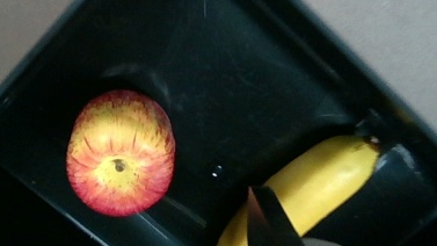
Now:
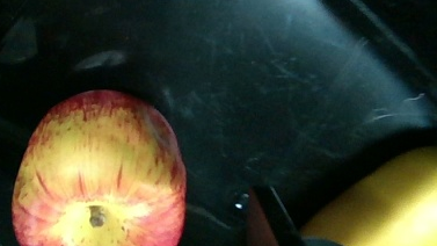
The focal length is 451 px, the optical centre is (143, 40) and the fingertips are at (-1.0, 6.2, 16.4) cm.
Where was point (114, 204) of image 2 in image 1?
[130, 158]
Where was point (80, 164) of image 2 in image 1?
[111, 132]
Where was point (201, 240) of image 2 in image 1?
[186, 197]
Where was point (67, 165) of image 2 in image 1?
[103, 133]
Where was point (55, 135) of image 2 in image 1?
[95, 115]
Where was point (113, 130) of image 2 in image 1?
[130, 113]
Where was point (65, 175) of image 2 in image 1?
[101, 139]
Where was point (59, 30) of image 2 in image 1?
[95, 50]
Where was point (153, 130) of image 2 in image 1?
[155, 115]
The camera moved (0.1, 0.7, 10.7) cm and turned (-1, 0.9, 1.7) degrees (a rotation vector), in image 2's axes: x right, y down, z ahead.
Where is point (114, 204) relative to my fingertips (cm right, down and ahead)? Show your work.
Same point in image 1: (130, 158)
Lens distortion: small
Without the rotation = (130, 158) rotated by (1, -0.9, -1.7) degrees = (126, 150)
Disparity in y = 150 - 204 = -54 px
Pixels from centre = 150 - 40 = 110 px
Depth = (focal length × move down - pixels from centre × move ahead) / disparity = (451 × 0.7 - 110 × 10.7) / (-54) = (315.7 - 1177) / (-54) = -861.3 / (-54) = 15.9 cm
Right of the camera = (x - centre x) × depth / focal length = (114 - 143) × 15.9 / 451 = -1.0 cm
Down from the camera = (y - centre y) × depth / focal length = (204 - 40) × 15.9 / 451 = 5.8 cm
From the fingertips = (right, down, depth) - fingertips = (-1.0, 5.8, 15.9) - (-1.0, 6.2, 16.4) = (0.0, -0.4, -0.5) cm
Is that point where the fingertips would close? yes
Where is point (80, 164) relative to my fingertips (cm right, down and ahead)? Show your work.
Same point in image 1: (111, 132)
Lens distortion: small
Without the rotation = (111, 132) rotated by (1, -0.9, -1.7) degrees = (107, 125)
Disparity in y = 125 - 164 = -39 px
Pixels from centre = 125 - 40 = 85 px
Depth = (focal length × move down - pixels from centre × move ahead) / disparity = (451 × 0.7 - 85 × 10.7) / (-39) = (315.7 - 909.5) / (-39) = -593.8 / (-39) = 15.2 cm
Right of the camera = (x - centre x) × depth / focal length = (80 - 143) × 15.2 / 451 = -2.1 cm
Down from the camera = (y - centre y) × depth / focal length = (164 - 40) × 15.2 / 451 = 4.2 cm
From the fingertips = (right, down, depth) - fingertips = (-2.1, 4.2, 15.2) - (-1.0, 6.2, 16.4) = (-1.1, -2.0, -1.2) cm
Is that point where the fingertips would close? no
